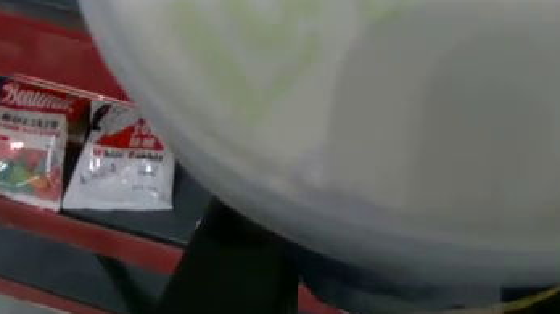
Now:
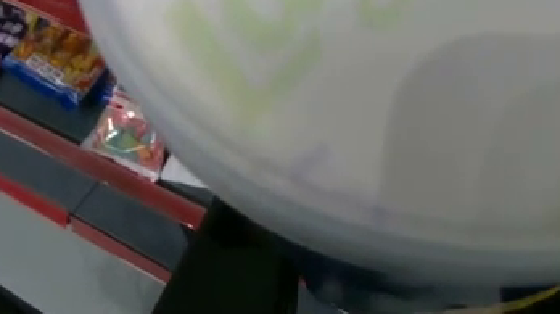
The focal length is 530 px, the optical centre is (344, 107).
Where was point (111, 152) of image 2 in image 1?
[1, 188]
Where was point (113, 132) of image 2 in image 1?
[1, 167]
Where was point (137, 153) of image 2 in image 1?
[32, 185]
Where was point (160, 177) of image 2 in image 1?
[61, 207]
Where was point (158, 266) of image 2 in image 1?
[74, 302]
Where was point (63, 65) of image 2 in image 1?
out of view
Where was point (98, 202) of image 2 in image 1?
out of view
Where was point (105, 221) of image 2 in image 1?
[5, 266]
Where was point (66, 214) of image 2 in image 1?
out of view
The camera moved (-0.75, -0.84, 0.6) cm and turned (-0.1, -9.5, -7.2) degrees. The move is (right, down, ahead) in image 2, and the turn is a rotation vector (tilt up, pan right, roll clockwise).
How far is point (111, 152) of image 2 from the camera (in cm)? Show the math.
Match in image 1: (1, 188)
Lens distortion: small
With the camera's turn undone = (1, 188) rotated by (0.1, 9.5, 7.2) degrees = (108, 145)
Disparity in y = 145 − 152 = -7 px, too small to triangulate
Estimated depth ≈ 72.1 cm
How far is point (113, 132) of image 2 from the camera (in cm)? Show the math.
Match in image 1: (1, 167)
Lens distortion: small
With the camera's turn undone = (1, 167) rotated by (0.1, 9.5, 7.2) degrees = (110, 126)
Disparity in y = 126 − 132 = -6 px, too small to triangulate
Estimated depth ≈ 72.5 cm
